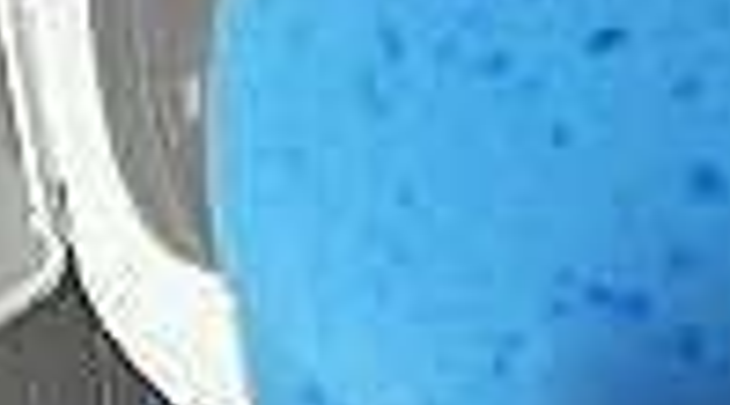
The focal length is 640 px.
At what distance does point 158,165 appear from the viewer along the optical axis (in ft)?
1.38

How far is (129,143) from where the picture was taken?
0.41 metres

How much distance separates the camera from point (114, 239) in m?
0.41

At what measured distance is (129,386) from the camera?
0.85 meters

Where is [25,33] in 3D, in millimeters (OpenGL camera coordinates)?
(-226, 113, -437)

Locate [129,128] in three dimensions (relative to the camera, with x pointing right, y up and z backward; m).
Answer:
(-0.150, 0.047, -0.415)

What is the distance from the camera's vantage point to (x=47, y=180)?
451 mm

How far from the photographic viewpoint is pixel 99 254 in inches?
16.62

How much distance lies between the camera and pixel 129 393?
85.6 centimetres

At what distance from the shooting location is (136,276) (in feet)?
1.28

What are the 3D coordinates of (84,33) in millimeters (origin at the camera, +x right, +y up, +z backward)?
(-171, 104, -400)

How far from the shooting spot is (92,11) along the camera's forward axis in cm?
39.3
